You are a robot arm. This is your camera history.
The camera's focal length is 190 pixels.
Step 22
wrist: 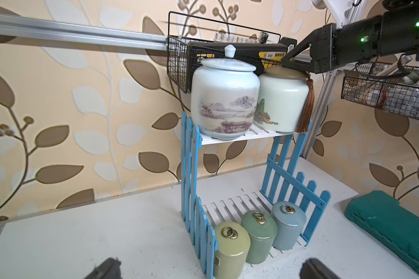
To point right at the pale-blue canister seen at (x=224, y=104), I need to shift 1.8 cm right and 2.7 cm up.
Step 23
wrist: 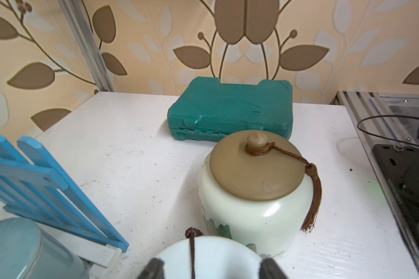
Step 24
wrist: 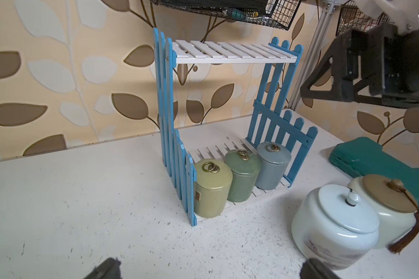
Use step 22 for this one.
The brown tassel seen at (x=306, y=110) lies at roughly 39.4 cm from the camera.
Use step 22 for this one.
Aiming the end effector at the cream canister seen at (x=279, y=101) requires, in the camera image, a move up.
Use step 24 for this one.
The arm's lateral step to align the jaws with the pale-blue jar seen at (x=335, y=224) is 19.9 cm right.
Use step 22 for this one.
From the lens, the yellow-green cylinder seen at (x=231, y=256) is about 35.2 cm away.
